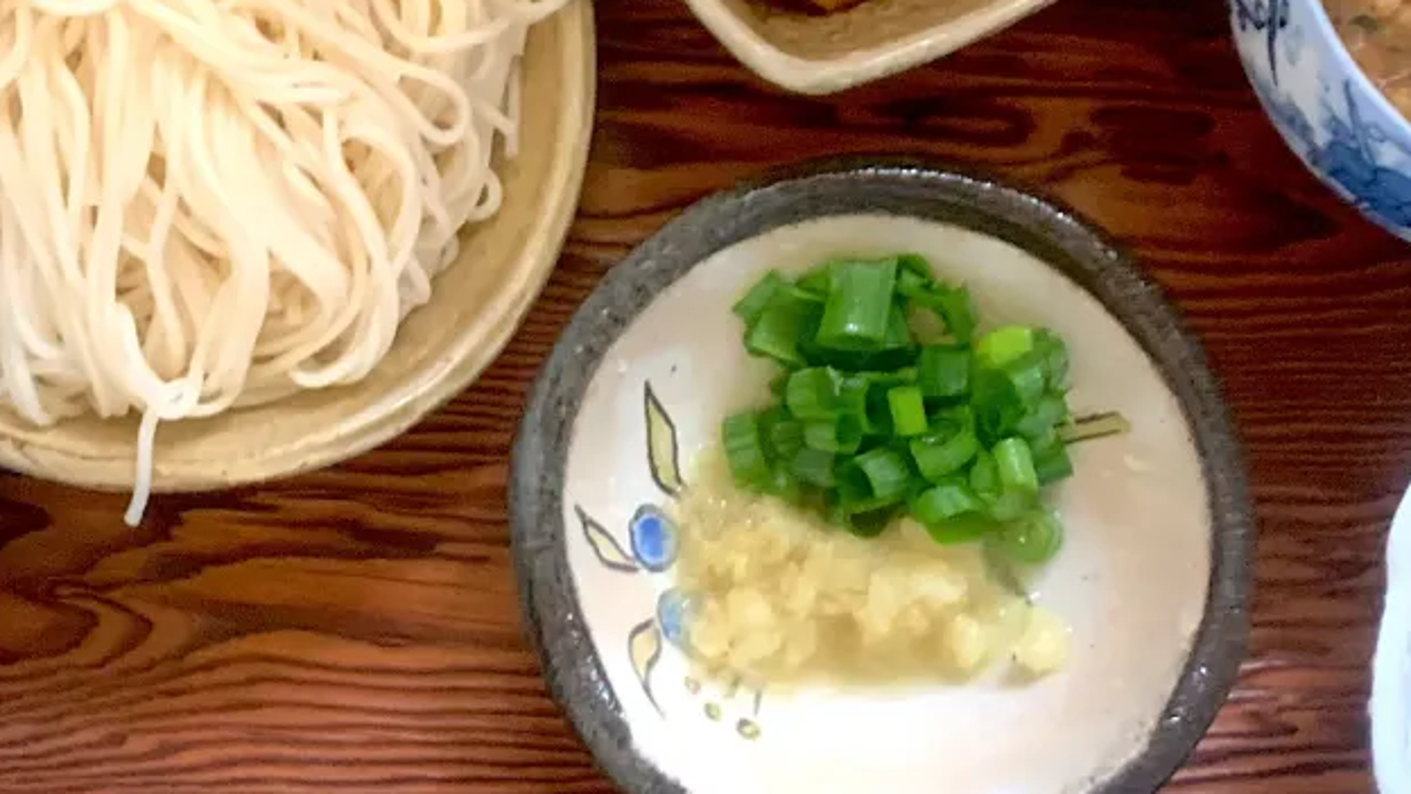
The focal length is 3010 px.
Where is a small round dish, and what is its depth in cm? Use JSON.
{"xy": [885, 738], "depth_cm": 40.7}
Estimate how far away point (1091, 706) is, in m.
0.404
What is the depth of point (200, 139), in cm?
40.0
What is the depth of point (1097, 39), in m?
0.428
